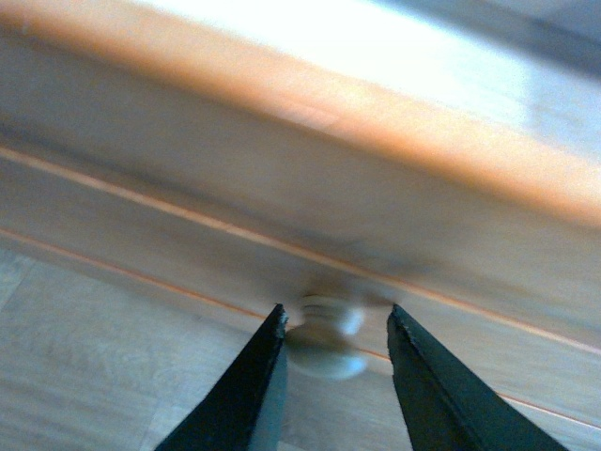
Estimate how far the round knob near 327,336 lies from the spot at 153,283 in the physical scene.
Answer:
Approx. 7.7cm
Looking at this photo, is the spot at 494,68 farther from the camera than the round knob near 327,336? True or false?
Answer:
True
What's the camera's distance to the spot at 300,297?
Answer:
Approx. 9.8cm
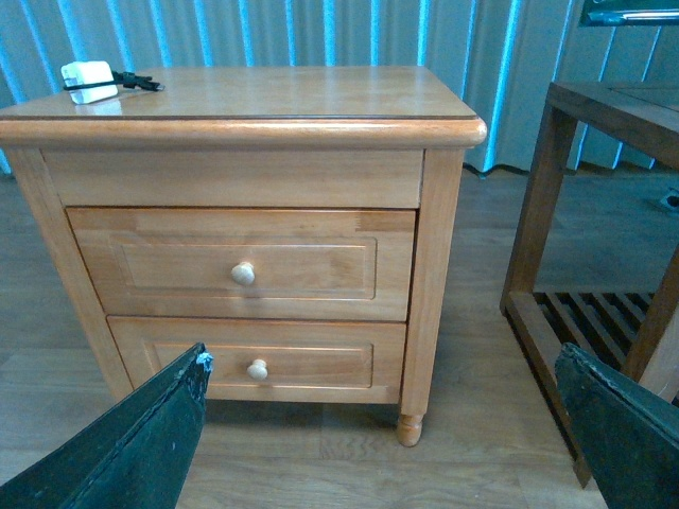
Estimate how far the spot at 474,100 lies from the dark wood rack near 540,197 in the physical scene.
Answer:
Approx. 89.8cm
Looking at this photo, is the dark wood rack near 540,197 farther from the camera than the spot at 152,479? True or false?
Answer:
True
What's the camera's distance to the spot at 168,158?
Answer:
Approx. 40.6cm
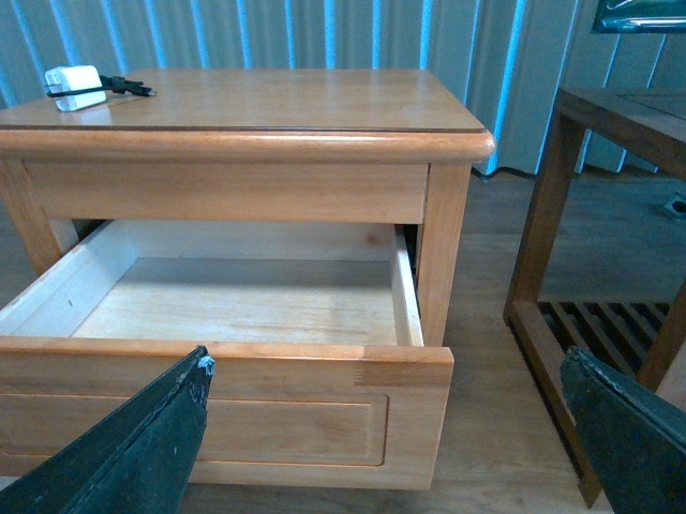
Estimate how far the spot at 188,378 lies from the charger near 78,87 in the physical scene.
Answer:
Approx. 44.6cm
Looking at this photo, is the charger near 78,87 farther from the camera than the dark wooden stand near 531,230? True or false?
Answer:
False
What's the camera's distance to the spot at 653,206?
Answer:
Approx. 143.1cm
